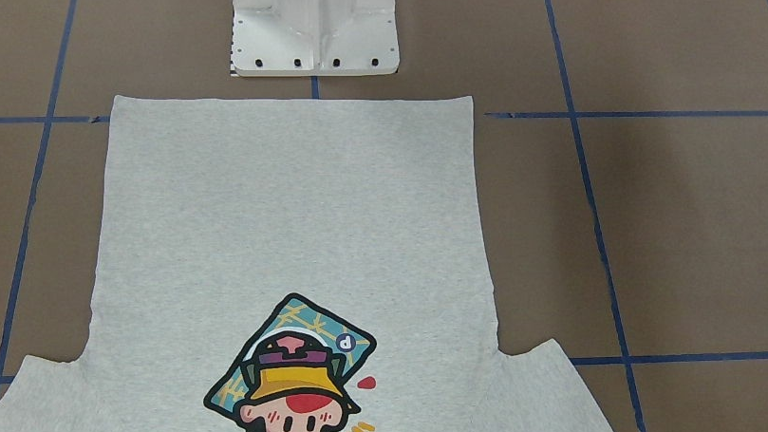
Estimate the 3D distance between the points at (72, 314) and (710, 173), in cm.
93.3
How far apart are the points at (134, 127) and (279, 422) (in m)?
0.492
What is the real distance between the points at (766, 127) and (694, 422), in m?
0.511
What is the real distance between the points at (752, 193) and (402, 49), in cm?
57.5
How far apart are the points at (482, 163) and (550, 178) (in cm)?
10.2
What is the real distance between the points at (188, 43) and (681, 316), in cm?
84.8
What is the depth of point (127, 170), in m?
0.934
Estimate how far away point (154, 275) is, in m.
0.876
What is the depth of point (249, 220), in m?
0.913
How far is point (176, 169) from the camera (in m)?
0.946
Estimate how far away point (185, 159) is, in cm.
95.5
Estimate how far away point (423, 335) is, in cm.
85.1
